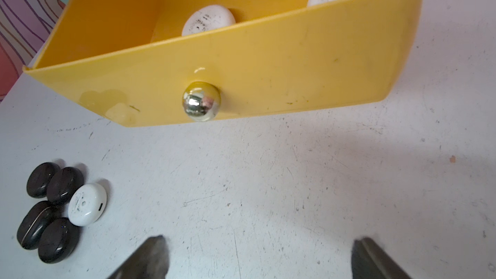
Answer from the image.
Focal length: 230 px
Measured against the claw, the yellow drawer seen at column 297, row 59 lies right.
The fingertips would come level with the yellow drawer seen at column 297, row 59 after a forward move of 5.3 centimeters.
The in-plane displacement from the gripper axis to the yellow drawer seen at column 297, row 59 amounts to 1.5 centimeters right and 6.1 centimeters up.
